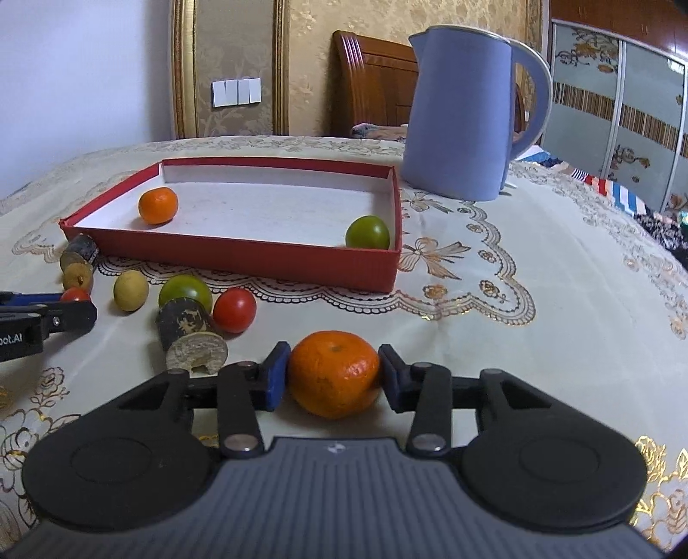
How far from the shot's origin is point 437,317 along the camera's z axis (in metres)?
0.200

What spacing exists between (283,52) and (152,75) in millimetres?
465

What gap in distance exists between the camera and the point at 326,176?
0.369 m

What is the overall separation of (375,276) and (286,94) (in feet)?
3.501

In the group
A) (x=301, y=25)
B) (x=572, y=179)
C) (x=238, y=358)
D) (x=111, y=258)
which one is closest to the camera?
(x=238, y=358)

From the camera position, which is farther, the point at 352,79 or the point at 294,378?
the point at 352,79

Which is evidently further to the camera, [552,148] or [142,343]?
[552,148]

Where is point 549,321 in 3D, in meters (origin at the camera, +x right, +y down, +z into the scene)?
(0.159, 0.037, 0.197)

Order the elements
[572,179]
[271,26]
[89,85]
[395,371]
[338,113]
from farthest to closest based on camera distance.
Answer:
1. [338,113]
2. [271,26]
3. [89,85]
4. [572,179]
5. [395,371]

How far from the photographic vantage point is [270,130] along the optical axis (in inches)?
42.65

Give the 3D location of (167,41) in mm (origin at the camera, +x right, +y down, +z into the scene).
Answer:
(-531, -735, 721)

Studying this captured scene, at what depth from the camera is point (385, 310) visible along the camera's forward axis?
0.684 feet

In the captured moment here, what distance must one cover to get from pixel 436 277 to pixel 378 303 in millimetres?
57

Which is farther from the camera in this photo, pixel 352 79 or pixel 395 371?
pixel 352 79

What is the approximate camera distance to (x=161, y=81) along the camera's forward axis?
82.0 cm

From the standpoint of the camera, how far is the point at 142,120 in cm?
85.2

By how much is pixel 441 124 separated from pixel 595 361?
1.059 feet

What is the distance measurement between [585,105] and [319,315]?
12.089 ft

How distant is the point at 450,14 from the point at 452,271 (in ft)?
6.270

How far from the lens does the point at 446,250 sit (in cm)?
27.1

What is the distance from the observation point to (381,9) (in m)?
1.092

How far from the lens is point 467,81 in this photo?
318 millimetres

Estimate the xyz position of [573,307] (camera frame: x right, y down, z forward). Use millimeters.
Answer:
(197, 29, 210)
